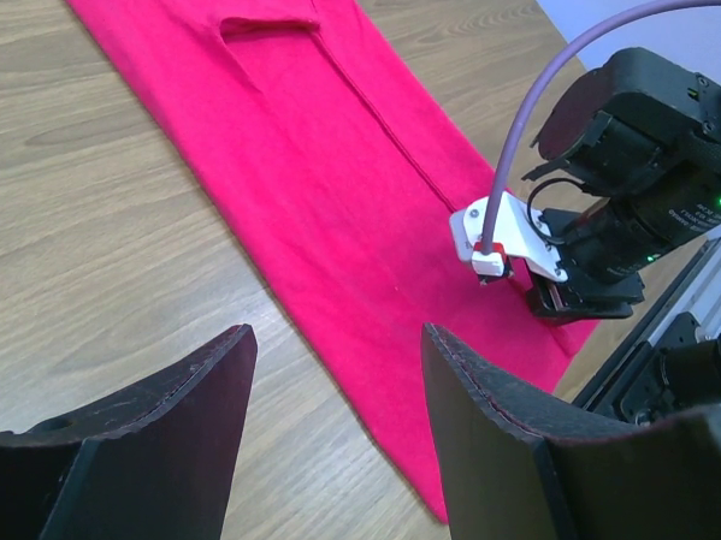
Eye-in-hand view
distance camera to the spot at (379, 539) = 31.6 centimeters
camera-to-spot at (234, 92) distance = 39.4 centimeters
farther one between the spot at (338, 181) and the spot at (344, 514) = The spot at (338, 181)
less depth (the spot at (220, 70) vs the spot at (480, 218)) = The spot at (480, 218)
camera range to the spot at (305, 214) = 38.2 centimeters
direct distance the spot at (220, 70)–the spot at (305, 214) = 14.2 centimeters
